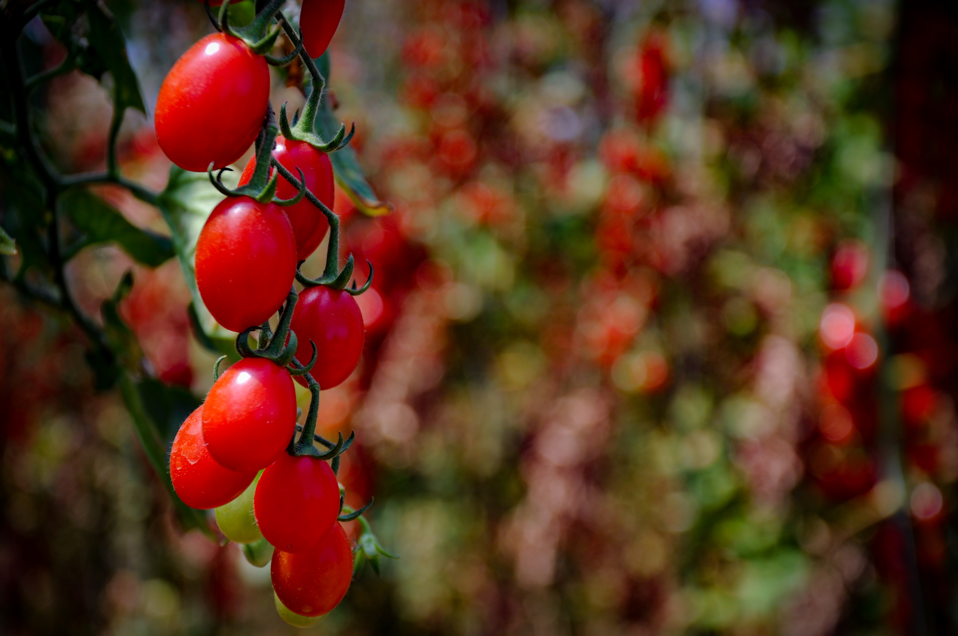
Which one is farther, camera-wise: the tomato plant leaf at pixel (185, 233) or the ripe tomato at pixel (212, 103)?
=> The tomato plant leaf
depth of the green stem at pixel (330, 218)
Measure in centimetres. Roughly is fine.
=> Roughly 22 cm
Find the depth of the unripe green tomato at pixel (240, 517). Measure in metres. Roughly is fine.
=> Roughly 0.26 m
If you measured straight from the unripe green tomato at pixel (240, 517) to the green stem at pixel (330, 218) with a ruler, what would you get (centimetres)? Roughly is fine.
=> Roughly 10 cm
